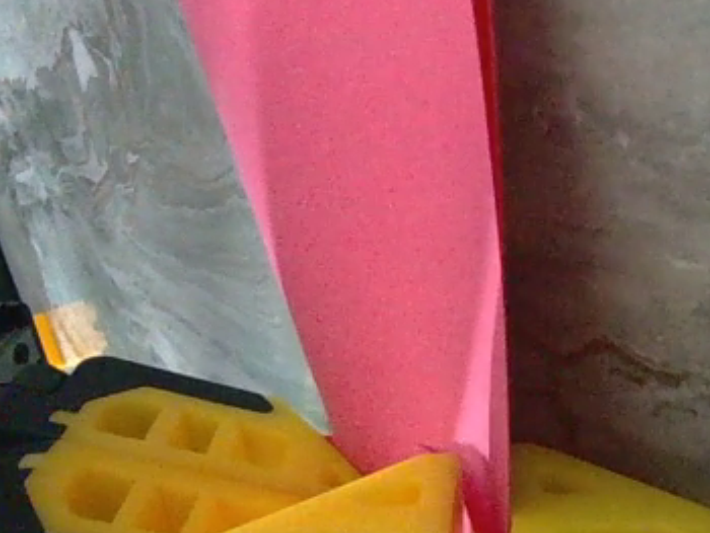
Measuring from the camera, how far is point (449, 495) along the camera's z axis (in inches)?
3.24

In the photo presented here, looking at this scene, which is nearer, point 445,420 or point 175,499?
point 445,420

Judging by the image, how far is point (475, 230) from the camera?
3.90 inches

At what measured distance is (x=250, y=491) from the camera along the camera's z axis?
147 millimetres

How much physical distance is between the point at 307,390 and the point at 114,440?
39 mm

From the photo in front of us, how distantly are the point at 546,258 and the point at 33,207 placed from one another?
34.3 cm

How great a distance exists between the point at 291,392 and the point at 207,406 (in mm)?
22

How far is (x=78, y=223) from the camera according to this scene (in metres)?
0.318

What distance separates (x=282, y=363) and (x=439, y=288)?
0.252ft

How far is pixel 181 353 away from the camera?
249 mm

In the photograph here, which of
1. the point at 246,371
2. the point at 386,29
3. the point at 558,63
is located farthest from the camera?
the point at 246,371

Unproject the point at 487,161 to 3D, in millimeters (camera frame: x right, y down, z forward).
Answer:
(16, -12, 92)

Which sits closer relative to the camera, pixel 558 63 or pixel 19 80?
pixel 558 63

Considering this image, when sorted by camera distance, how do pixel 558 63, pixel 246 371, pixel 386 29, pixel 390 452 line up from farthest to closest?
1. pixel 246 371
2. pixel 390 452
3. pixel 386 29
4. pixel 558 63

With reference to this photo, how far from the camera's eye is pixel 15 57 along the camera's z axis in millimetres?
321

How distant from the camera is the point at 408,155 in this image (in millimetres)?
106

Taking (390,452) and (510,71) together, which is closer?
(510,71)

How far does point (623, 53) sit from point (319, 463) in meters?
0.106

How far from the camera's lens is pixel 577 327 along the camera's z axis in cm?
9.2

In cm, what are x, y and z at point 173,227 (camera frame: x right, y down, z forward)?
(-4.6, -1.1, 21.5)

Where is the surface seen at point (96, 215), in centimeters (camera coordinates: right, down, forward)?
(-8.8, -1.8, 28.8)

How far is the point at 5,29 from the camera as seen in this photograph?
323 mm
